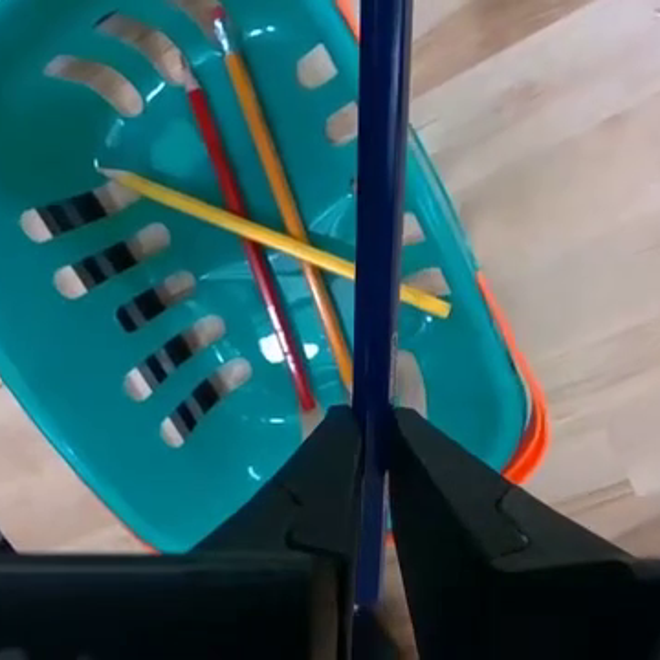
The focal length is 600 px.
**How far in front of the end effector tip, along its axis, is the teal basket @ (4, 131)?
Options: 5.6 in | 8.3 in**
5.6 in

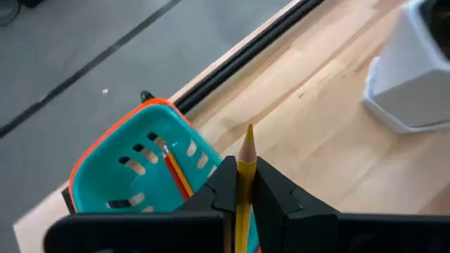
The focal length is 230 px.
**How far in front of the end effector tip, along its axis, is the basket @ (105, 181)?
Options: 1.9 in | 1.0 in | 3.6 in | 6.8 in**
6.8 in

